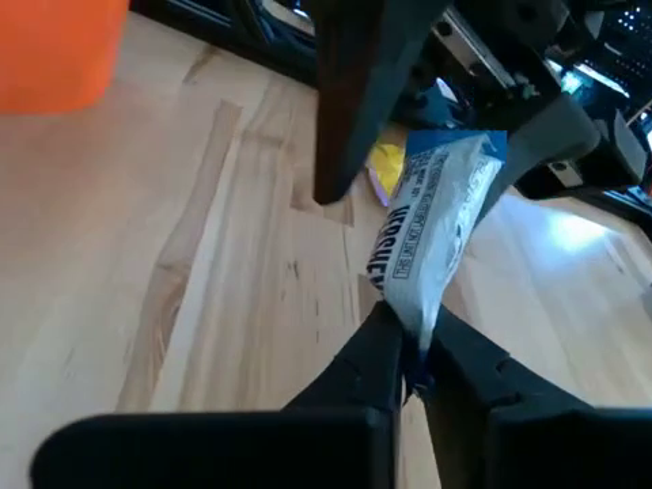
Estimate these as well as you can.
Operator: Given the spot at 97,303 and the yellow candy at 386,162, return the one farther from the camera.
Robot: Farther: the yellow candy at 386,162
